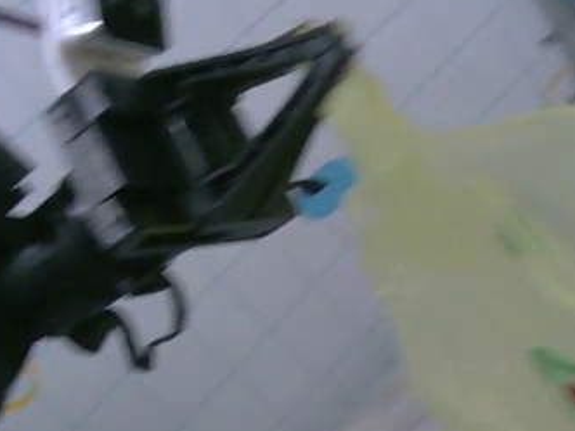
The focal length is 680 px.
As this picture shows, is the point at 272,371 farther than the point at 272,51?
Yes

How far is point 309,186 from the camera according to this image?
30.30 inches

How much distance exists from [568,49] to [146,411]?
0.673m

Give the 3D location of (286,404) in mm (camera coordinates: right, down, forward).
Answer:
(-1, 221, 784)

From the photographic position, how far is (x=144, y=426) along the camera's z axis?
28.92 inches

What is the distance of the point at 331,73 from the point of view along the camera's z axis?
0.261 meters

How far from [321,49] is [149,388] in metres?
0.557

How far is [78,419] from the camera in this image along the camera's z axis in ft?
2.338

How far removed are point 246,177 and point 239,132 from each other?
0.031 m

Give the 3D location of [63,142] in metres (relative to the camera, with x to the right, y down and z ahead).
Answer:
(-0.084, -0.027, 0.272)

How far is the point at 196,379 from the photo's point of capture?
748 millimetres

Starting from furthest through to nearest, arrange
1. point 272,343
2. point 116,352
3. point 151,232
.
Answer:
1. point 272,343
2. point 116,352
3. point 151,232

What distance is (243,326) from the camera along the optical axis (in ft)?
2.494

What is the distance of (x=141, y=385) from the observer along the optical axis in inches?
28.73

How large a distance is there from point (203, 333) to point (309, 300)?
0.412 feet

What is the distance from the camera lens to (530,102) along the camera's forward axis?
85.3 centimetres

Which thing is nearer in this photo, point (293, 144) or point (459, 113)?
point (293, 144)

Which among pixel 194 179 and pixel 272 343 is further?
pixel 272 343

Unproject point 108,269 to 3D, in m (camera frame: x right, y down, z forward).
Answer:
(-0.078, 0.024, 0.307)

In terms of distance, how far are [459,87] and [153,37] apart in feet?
1.882

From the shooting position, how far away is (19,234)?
0.322 m

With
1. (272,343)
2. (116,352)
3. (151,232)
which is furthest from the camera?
(272,343)
